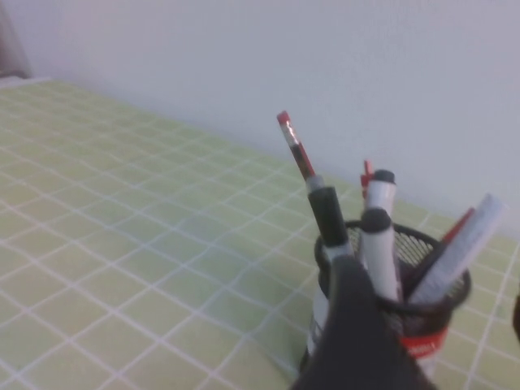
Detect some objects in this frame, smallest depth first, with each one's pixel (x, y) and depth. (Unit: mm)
1. white marker: [378, 233]; 245 mm
2. white marker: [474, 236]; 255 mm
3. black mesh pen holder: [422, 329]; 260 mm
4. white marker: [323, 201]; 270 mm
5. red pen: [412, 282]; 275 mm
6. red pencil: [298, 152]; 300 mm
7. white marker: [381, 192]; 301 mm

